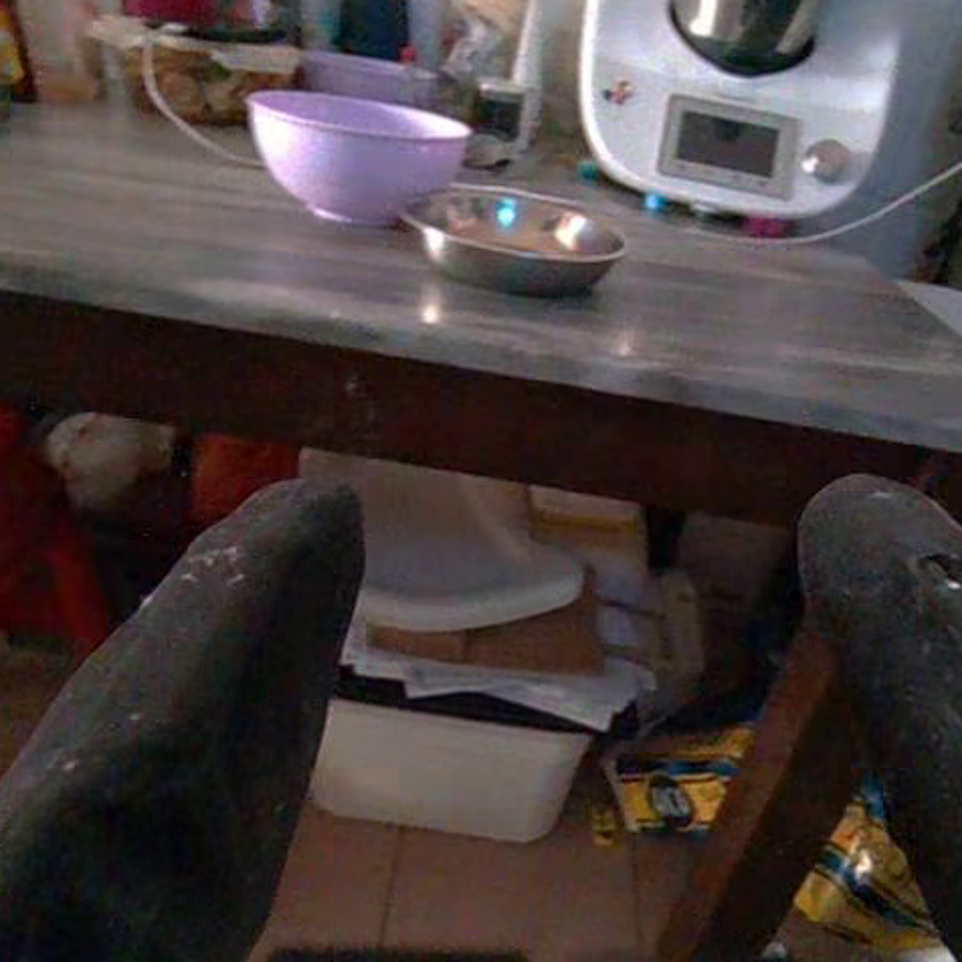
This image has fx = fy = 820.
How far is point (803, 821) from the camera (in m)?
0.572
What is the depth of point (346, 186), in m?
0.495
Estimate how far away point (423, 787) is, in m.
0.888
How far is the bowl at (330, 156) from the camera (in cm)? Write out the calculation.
Actual size ≈ 12.0 cm
Opposite edges: (258, 145), (453, 177)
Apparent size = sqrt((453 - 258)^2 + (177 - 145)^2) = 198 px
Depth = focal length * actual size / apparent size = 820 * 12.0 / 198 = 49.7 cm
